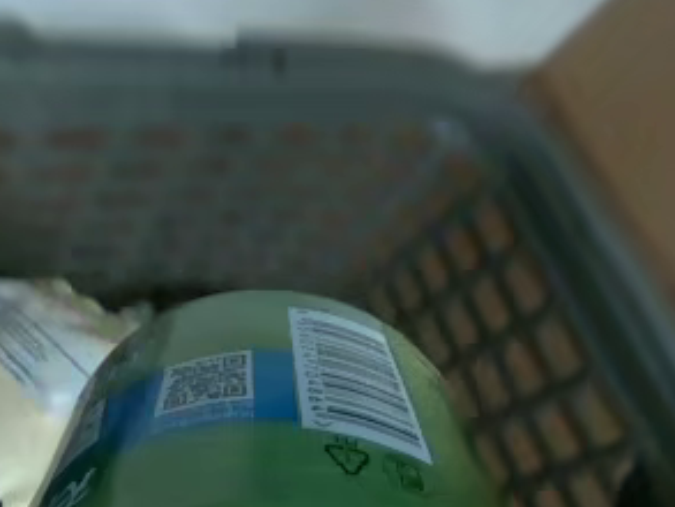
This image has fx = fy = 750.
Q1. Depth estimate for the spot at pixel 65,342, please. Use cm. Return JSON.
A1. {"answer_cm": 30.0}

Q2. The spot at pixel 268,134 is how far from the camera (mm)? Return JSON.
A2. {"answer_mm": 348}

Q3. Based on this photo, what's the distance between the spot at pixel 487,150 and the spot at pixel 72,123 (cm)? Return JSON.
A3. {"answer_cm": 21.3}

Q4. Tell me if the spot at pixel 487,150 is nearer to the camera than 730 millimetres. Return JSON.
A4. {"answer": true}

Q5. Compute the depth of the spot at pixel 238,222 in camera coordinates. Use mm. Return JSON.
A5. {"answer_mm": 406}

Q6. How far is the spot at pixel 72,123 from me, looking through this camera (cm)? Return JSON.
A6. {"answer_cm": 27.7}

